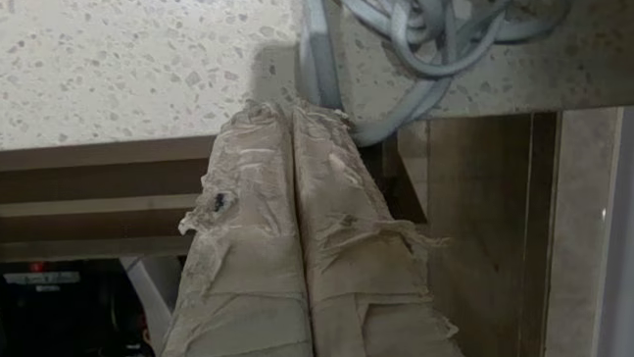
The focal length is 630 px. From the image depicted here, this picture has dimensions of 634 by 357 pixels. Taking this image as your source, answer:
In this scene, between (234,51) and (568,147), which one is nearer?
(234,51)

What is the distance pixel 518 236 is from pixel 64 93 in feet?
1.743

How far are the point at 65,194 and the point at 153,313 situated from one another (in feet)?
0.949

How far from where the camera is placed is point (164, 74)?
0.256 m

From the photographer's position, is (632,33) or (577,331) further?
(577,331)

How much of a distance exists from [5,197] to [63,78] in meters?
0.688

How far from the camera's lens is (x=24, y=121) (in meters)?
0.261

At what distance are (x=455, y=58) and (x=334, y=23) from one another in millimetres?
48

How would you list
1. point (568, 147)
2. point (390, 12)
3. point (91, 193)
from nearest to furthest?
1. point (390, 12)
2. point (568, 147)
3. point (91, 193)

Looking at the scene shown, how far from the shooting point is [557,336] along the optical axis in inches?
24.85

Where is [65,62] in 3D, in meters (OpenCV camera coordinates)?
(-0.106, -0.049, 0.252)

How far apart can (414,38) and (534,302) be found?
1.584 feet

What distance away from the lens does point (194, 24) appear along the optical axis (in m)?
0.250

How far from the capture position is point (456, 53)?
0.785ft

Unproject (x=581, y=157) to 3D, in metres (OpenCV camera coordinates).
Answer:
(0.219, -0.019, 0.564)

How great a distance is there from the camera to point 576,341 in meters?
0.629

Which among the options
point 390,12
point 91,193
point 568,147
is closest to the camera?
point 390,12

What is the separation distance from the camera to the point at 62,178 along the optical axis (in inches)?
34.84

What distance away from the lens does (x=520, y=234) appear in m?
0.678

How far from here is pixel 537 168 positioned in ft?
2.008

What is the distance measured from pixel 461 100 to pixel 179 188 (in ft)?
2.072

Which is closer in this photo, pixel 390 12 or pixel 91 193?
pixel 390 12

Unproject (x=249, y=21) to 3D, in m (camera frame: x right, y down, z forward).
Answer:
(-0.028, -0.063, 0.251)
